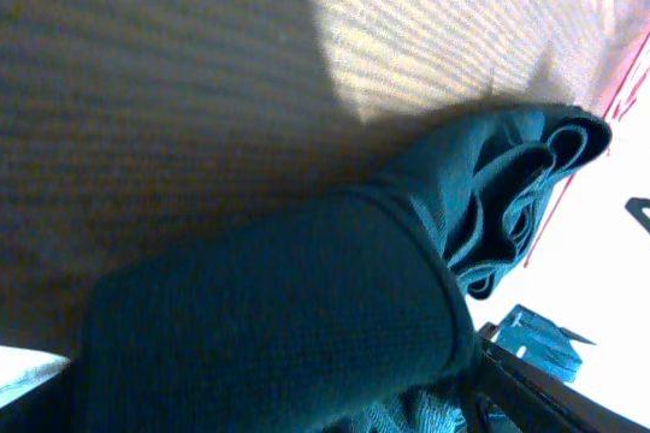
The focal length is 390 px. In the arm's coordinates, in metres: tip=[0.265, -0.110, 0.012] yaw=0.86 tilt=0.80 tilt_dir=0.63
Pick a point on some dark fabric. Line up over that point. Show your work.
Dark fabric: pixel (293, 301)
Going straight down, the gripper lands at: (220, 293)
Gap right in the image ≈ -0.004 m
Gap up in the image ≈ 0.027 m (as if seen from straight overhead; perspective puts the point's pixel below the landing spot)
Image right, in the arm's axes = (cos(yaw), sin(yaw)) = (cos(0.86), sin(0.86)) = (0.652, 0.758)
Image up, in the arm's axes = (-sin(yaw), cos(yaw)) = (-0.758, 0.652)
Move = gap right * image right + gap up * image up = -0.004 * (0.652, 0.758) + 0.027 * (-0.758, 0.652) = (-0.023, 0.015) m
New position = tip + move = (0.265, -0.110) + (-0.023, 0.015) = (0.242, -0.095) m
Distance to move = sqrt((-0.023)^2 + 0.015^2) = 0.027 m
Lined up before moving (within 0.02 m)? 0.027 >= 0.02, so no
